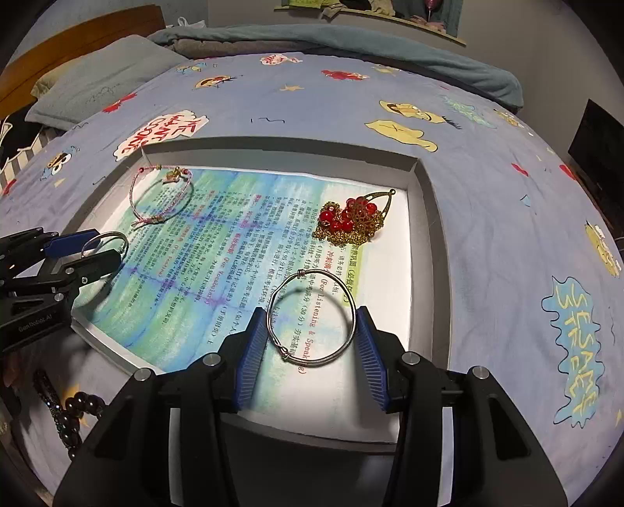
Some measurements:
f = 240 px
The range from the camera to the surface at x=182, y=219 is 17.7 cm.
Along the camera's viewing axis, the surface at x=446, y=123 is 33.4 cm out.
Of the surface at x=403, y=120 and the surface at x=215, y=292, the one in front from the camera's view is the surface at x=215, y=292.
